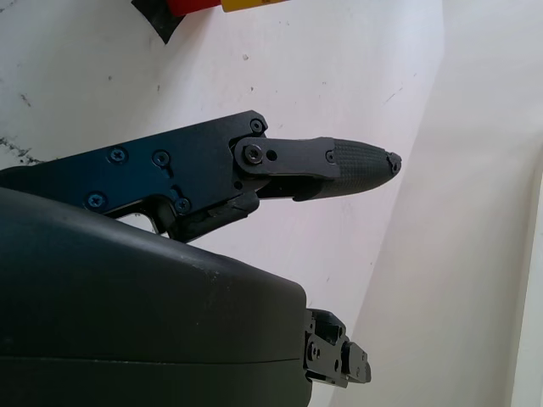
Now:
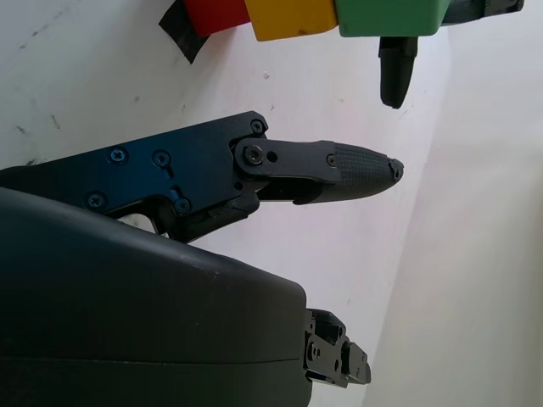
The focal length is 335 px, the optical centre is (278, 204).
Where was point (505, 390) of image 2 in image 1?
[477, 365]
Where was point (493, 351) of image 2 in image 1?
[468, 329]
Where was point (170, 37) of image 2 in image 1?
[143, 17]
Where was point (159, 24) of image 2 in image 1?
[132, 2]
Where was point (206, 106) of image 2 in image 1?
[182, 87]
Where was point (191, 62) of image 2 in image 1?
[165, 42]
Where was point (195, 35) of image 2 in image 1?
[170, 14]
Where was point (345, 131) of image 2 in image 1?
[329, 113]
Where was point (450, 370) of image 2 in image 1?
[427, 347]
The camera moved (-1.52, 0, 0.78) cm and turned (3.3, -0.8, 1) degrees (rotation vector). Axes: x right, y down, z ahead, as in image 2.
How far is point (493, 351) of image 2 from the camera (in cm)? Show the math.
Same point in image 1: (468, 329)
Lens distortion: small
Corrected for the turn = (468, 329) rotated by (-3.3, 0.8, -1) degrees = (481, 349)
Disparity in x = 481 - 493 = -12 px
Pixels from centre = 481 - 278 = 203 px
Depth = (focal length * move right - pixels from centre * move ahead) / disparity = (335 * (-1.52) - 203 * 0.78) / (-12) = (-509.2 - 158.34) / (-12) = -667.54 / (-12) = 55.6 cm
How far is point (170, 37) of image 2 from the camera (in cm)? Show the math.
Same point in image 1: (143, 17)
Lens distortion: small
Corrected for the turn = (143, 17) rotated by (-3.3, 0.8, -1) degrees = (149, 45)
Disparity in x = 149 - 170 = -21 px
Pixels from centre = 149 - 278 = -129 px
Depth = (focal length * move right - pixels from centre * move ahead) / disparity = (335 * (-1.52) - (-129) * 0.78) / (-21) = (-509.2 - (-100.62)) / (-21) = -408.58 / (-21) = 19.5 cm
